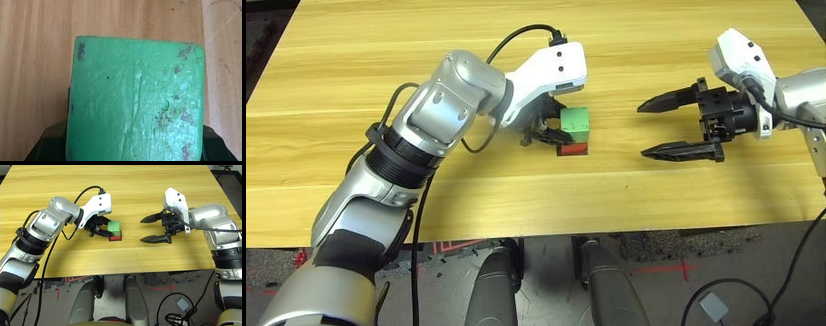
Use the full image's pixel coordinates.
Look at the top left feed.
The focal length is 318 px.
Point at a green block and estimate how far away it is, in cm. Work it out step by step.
Pixel: (135, 116)
Endpoints: (69, 101), (204, 110)
Span in pixels = √((204 − 69)² + (110 − 101)²) = 135 px
Actual span ≈ 3.9 cm
Distance from the camera = focal length × actual span / span in pixels = 318 × 3.9 / 135 = 9.2 cm
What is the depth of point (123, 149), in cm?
8.9
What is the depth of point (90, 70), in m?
0.091
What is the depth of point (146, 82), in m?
0.091
